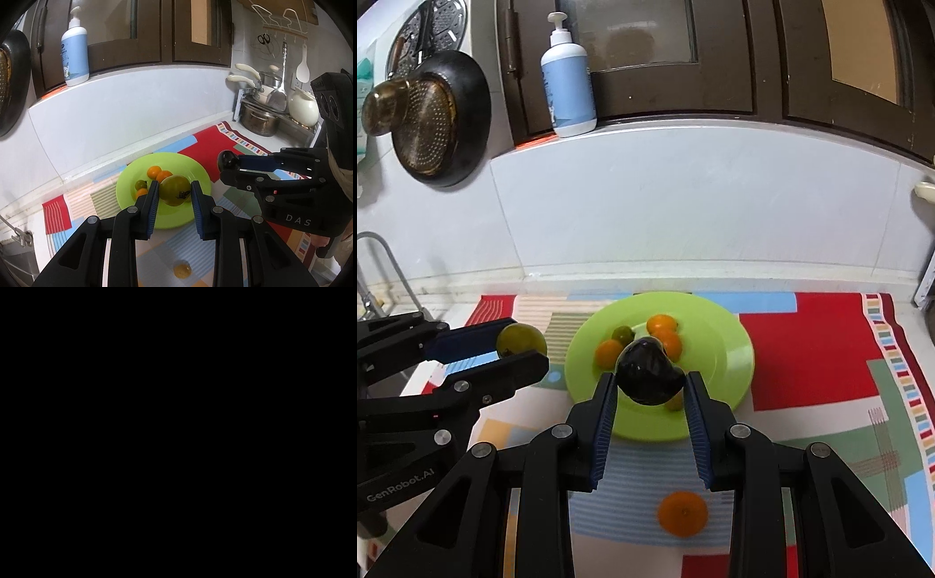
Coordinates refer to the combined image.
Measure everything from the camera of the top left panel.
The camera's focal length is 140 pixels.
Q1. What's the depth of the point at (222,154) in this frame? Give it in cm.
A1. around 14.5 centimeters

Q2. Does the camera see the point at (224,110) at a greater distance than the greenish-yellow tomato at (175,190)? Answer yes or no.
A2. yes

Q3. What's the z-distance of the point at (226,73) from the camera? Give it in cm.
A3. around 44.8 centimeters

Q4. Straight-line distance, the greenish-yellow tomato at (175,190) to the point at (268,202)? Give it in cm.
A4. around 7.3 centimeters

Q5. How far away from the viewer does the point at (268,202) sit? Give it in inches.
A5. around 2.8 inches

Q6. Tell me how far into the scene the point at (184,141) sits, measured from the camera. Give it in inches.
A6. around 17.2 inches

